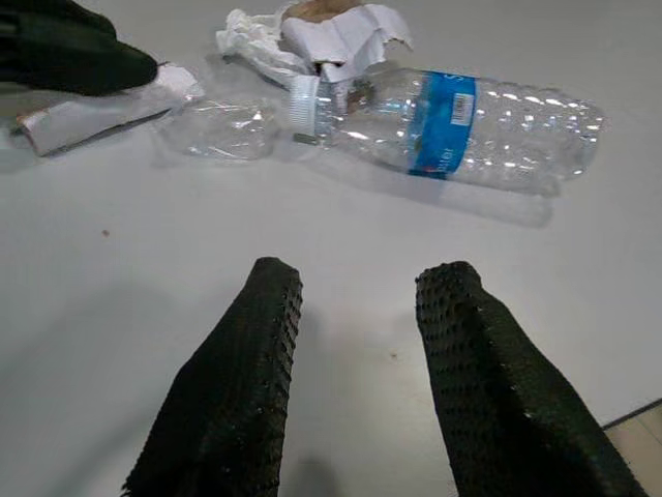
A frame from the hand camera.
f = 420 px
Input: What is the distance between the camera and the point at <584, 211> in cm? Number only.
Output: 22.2
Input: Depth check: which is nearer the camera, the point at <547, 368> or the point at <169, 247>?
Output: point at <547, 368>
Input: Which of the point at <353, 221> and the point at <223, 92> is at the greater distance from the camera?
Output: point at <223, 92>
